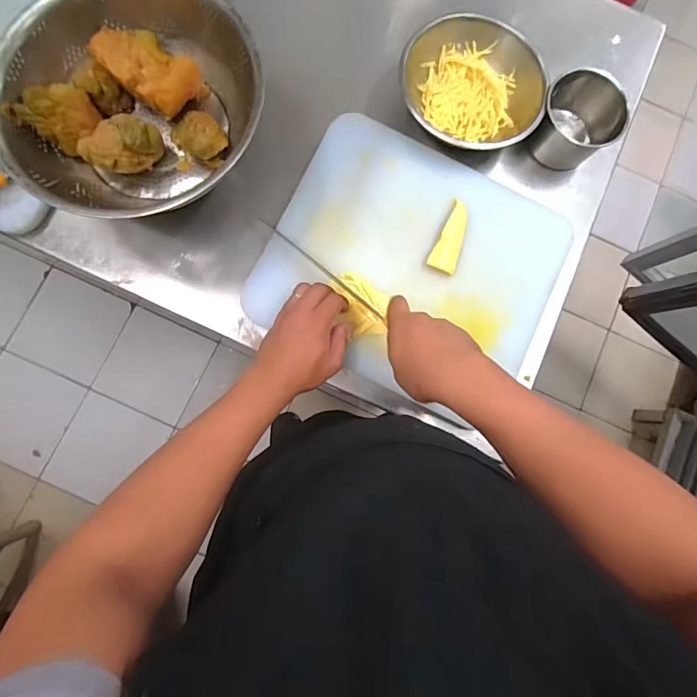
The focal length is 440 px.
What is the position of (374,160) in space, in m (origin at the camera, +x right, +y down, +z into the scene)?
(0.038, -0.277, 0.624)

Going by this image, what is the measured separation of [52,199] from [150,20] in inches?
10.41

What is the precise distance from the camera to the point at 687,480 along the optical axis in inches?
49.15

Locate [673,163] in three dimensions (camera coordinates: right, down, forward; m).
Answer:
(1.210, -0.695, 1.583)

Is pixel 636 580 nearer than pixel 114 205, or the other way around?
pixel 636 580

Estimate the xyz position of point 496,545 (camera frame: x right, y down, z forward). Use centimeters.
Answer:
(8.9, 11.7, 27.0)

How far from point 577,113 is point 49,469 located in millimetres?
1608

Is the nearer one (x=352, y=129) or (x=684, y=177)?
(x=352, y=129)

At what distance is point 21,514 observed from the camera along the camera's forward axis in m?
1.343

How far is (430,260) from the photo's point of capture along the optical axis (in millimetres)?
610

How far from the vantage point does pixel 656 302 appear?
0.915 metres

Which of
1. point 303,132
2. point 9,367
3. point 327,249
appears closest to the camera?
point 327,249

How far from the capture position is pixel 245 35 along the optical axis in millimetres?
475

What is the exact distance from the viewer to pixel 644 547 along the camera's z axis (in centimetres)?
33.3

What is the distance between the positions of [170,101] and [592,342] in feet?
4.898

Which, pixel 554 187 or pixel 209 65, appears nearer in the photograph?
pixel 209 65

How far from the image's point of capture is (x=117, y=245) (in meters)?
0.624

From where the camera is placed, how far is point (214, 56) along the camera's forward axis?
545 mm

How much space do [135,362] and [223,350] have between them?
0.297 m

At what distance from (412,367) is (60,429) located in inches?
53.27

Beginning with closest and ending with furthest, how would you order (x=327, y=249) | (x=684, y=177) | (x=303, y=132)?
(x=327, y=249)
(x=303, y=132)
(x=684, y=177)

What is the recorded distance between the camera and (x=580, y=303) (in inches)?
59.73

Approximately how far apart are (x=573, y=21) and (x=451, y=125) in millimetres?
354
